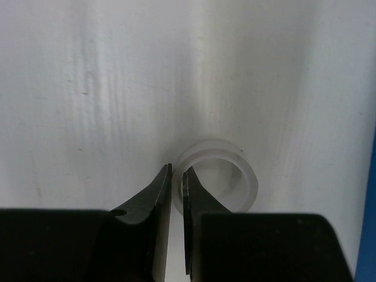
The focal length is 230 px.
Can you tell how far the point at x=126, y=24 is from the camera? 122 millimetres
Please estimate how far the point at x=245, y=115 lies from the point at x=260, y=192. 56 millimetres
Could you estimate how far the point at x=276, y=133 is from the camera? 148 millimetres
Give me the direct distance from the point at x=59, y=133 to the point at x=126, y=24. 74 millimetres
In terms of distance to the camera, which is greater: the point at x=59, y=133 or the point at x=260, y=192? The point at x=260, y=192
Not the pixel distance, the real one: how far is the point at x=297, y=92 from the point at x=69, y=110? 137 millimetres
